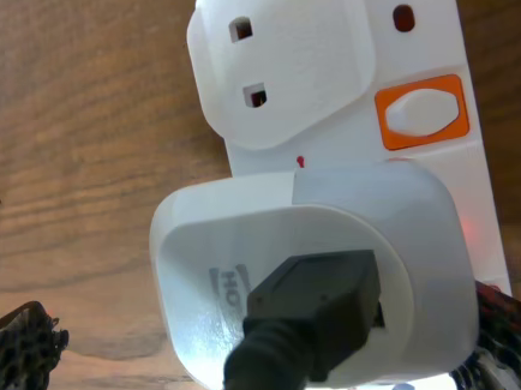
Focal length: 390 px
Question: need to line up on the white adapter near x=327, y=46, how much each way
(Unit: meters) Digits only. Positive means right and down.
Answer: 0.02, -0.06

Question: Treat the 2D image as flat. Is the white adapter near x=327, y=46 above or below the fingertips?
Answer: above

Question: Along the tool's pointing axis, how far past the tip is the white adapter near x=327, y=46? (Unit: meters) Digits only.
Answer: 0.03

